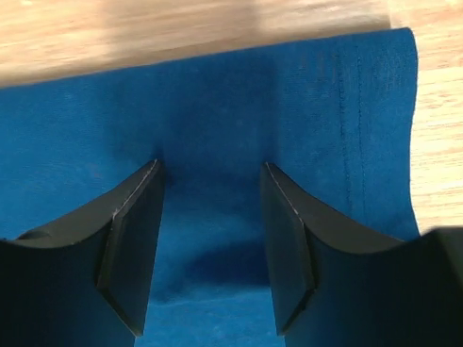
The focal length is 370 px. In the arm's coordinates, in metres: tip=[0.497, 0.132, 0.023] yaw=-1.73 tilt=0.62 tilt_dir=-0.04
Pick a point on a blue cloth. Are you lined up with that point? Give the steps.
Blue cloth: at (8, 158)
Going straight down, the gripper lands at: (210, 170)
Error right in the image ≈ -0.085 m
Error up in the image ≈ 0.002 m
Image right, in the arm's axes = (cos(yaw), sin(yaw)) = (cos(-1.73), sin(-1.73)) = (-0.159, -0.987)
Image up, in the arm's axes = (-sin(yaw), cos(yaw)) = (0.987, -0.159)
Move = error right * image right + error up * image up = -0.085 * (-0.159, -0.987) + 0.002 * (0.987, -0.159) = (0.015, 0.084) m
Target = tip + move = (0.497, 0.132) + (0.015, 0.084) = (0.512, 0.216) m
Distance to move = sqrt(0.015^2 + 0.084^2) = 0.085 m
Lined up (within 0.02 m)? 0.085 >= 0.02, so no
